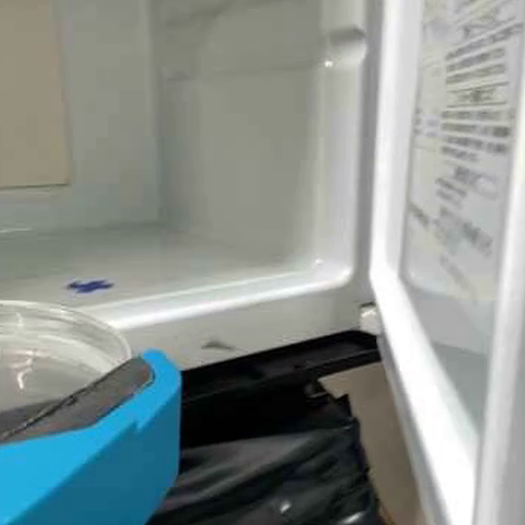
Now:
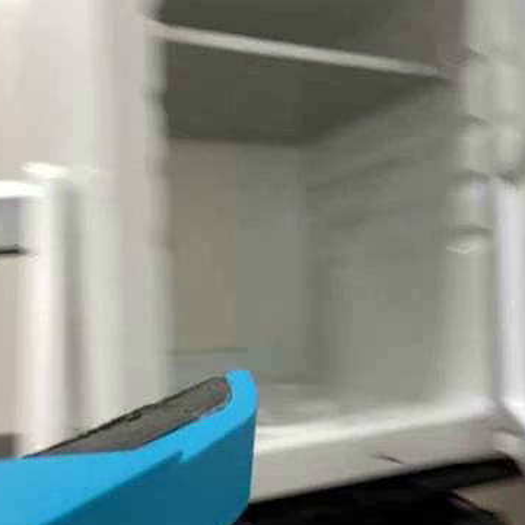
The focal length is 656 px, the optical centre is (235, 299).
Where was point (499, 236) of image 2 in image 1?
[382, 45]
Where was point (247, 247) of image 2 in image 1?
[70, 44]
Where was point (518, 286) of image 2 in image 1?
[398, 119]
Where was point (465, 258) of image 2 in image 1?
[339, 74]
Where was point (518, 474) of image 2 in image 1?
[376, 355]
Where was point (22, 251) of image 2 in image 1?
out of view
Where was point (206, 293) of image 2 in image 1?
[13, 108]
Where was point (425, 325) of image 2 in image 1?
[286, 165]
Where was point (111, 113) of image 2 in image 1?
out of view
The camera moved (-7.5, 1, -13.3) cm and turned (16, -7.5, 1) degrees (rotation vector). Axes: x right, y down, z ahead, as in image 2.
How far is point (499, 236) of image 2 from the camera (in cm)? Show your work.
Match in image 1: (382, 45)
Lens distortion: small
Corrected for the turn = (382, 45) rotated by (-16, 7.5, -1) degrees = (460, 231)
Disparity in x = 460 - 499 = -39 px
Pixels from centre = 460 - 235 = 225 px
Depth = (focal length × move right - pixels from centre × move ahead) / disparity = (656 × (-7.5) - 225 × (-13.3)) / (-39) = (-4920 - (-2992.5)) / (-39) = -1927.5 / (-39) = 49.4 cm
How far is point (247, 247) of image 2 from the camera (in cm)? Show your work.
Match in image 1: (70, 44)
Lens distortion: small
Corrected for the turn = (70, 44) rotated by (-16, 7.5, -1) degrees = (164, 244)
Disparity in x = 164 - 247 = -83 px
Pixels from centre = 164 - 235 = -71 px
Depth = (focal length × move right - pixels from centre × move ahead) / disparity = (656 × (-7.5) - (-71) × (-13.3)) / (-83) = (-4920 - 944.3) / (-83) = -5864.3 / (-83) = 70.7 cm
